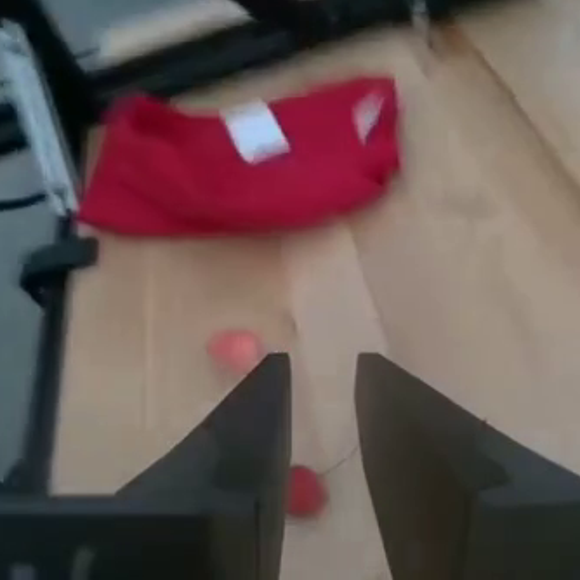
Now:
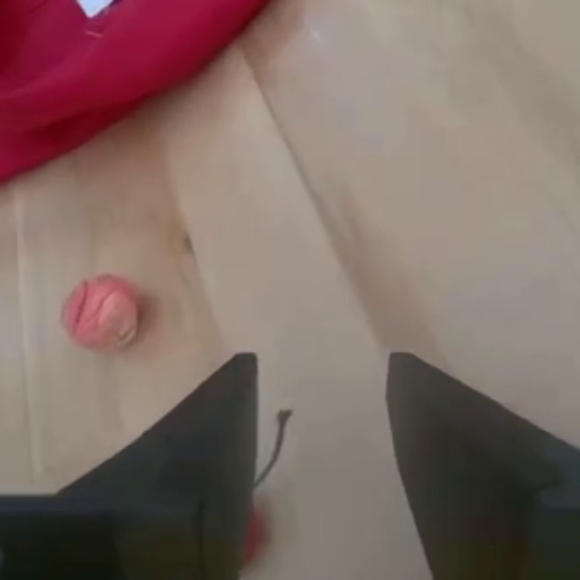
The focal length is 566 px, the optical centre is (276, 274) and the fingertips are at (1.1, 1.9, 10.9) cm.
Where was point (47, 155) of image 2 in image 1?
[189, 233]
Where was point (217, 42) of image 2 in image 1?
[335, 212]
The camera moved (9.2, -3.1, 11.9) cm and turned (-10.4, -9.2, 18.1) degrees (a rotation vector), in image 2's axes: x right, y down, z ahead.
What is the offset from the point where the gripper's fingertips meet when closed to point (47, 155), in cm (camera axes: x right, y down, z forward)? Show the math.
Match in image 1: (189, 233)
Lens distortion: small
With the camera's turn undone = (189, 233) rotated by (10.4, 9.2, -18.1) degrees = (253, 145)
Parallax in x = 253 - 47 = 206 px
Pixels from centre = 253 - 276 = -23 px
Depth = (focal length * move right - pixels from centre * move ahead) / parallax = (566 * 9.2 - (-23) * 11.9) / 206 = (5207.2 - (-273.7)) / 206 = 5480.9 / 206 = 26.6 cm
Right of the camera = (x - centre x) * depth / focal length = (47 - 276) * 26.6 / 566 = -10.8 cm
Down from the camera = (y - centre y) * depth / focal length = (155 - 274) * 26.6 / 566 = -5.6 cm
From the fingertips = (right, down, depth) - fingertips = (-10.8, -5.6, 26.6) - (1.1, 1.9, 10.9) = (-11.9, -7.5, 15.7) cm
Between the fingers? no
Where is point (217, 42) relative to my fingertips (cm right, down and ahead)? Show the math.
Match in image 1: (335, 212)
Lens distortion: small
With the camera's turn undone = (335, 212) rotated by (10.4, 9.2, -18.1) degrees = (391, 71)
Parallax in x = 391 - 217 = 174 px
Pixels from centre = 391 - 276 = 115 px
Depth = (focal length * move right - pixels from centre * move ahead) / parallax = (566 * 9.2 - 115 * 11.9) / 174 = (5207.2 - 1368.5) / 174 = 3838.7 / 174 = 22.1 cm
Right of the camera = (x - centre x) * depth / focal length = (217 - 276) * 22.1 / 566 = -2.3 cm
Down from the camera = (y - centre y) * depth / focal length = (42 - 274) * 22.1 / 566 = -9.1 cm
From the fingertips = (right, down, depth) - fingertips = (-2.3, -9.1, 22.1) - (1.1, 1.9, 10.9) = (-3.4, -11.0, 11.2) cm
Between the fingers? no
